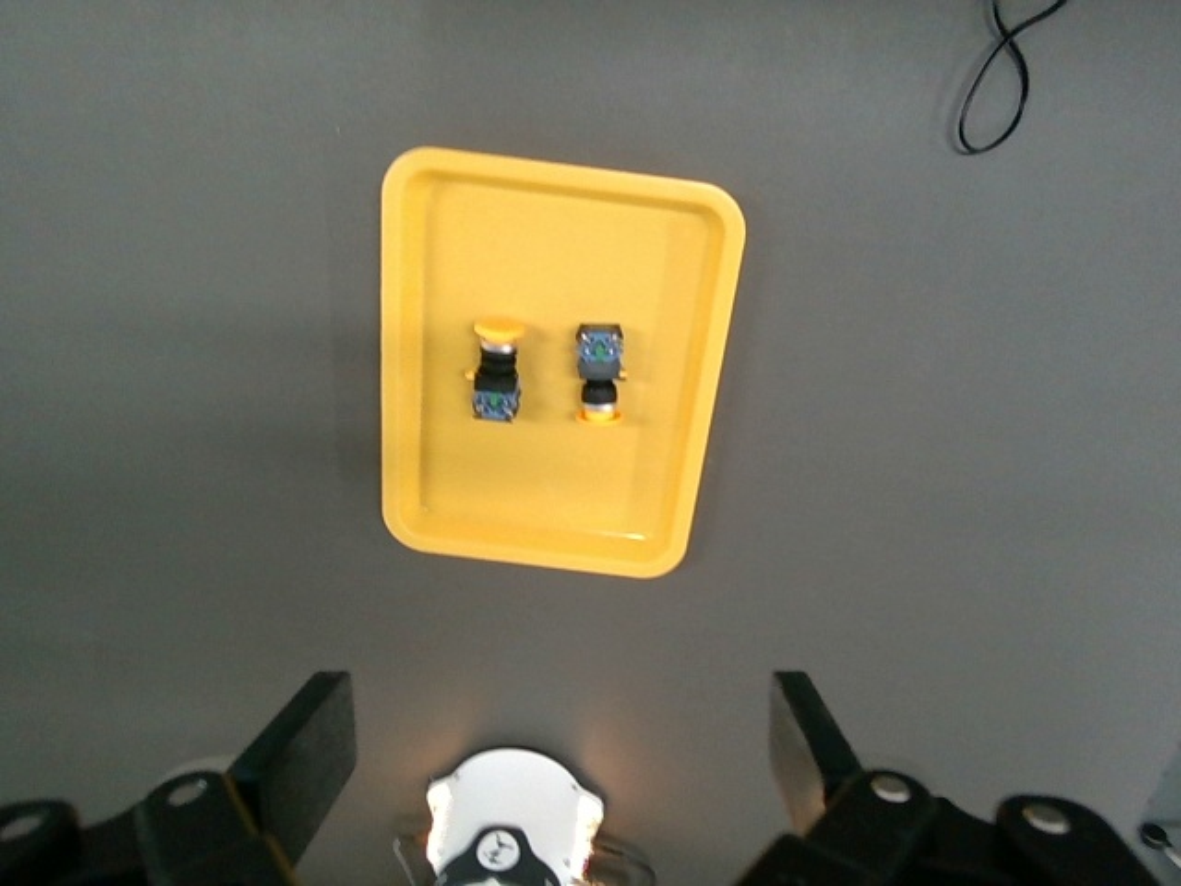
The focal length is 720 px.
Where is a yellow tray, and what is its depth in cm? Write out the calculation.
Location: (556, 248)
Edges: (520, 561), (569, 167)
Apparent span = √((569 − 520)² + (561 − 167)²) = 397 px
Real span ≈ 33.2 cm
Depth = focal length × real span ÷ apparent span = 720 × 33.2 ÷ 397 = 60.2 cm
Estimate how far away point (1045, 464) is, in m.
0.61
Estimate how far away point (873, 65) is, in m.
0.50
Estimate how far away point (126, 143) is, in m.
0.54
